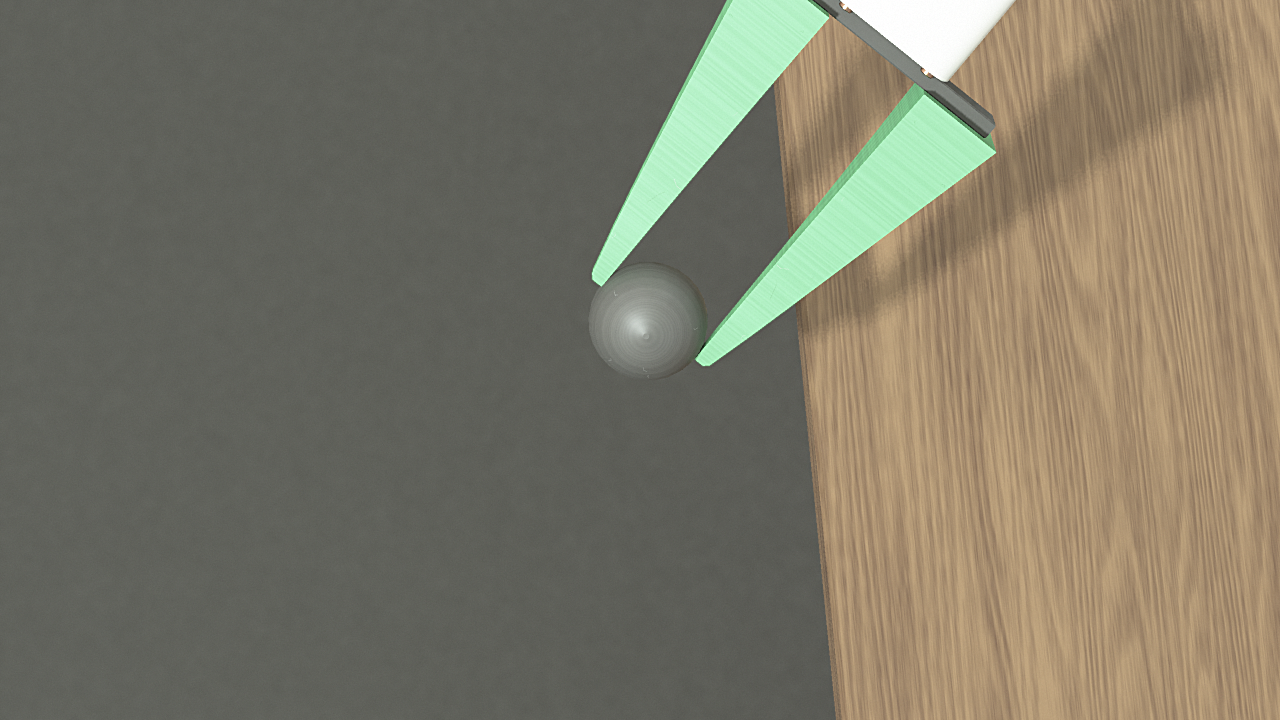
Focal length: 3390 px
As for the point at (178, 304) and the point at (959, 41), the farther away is the point at (178, 304).
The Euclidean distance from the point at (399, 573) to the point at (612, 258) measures 0.783 metres.
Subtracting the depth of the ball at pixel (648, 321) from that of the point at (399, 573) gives 0.769 metres.
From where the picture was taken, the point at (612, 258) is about 1.124 metres away.
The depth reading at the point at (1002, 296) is 1.280 metres.
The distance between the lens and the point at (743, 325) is 1.128 metres.
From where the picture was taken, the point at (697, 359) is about 1.133 metres away.
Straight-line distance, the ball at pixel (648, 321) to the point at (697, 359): 0.029 metres.
